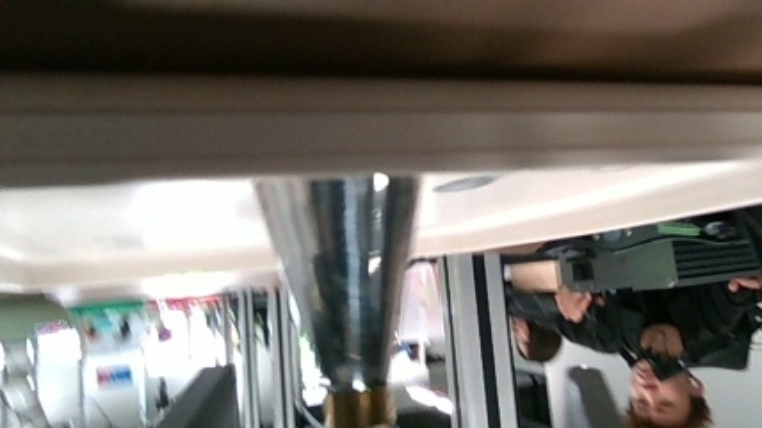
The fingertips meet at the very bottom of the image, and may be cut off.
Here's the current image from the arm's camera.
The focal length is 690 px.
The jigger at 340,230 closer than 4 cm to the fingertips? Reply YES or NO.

NO

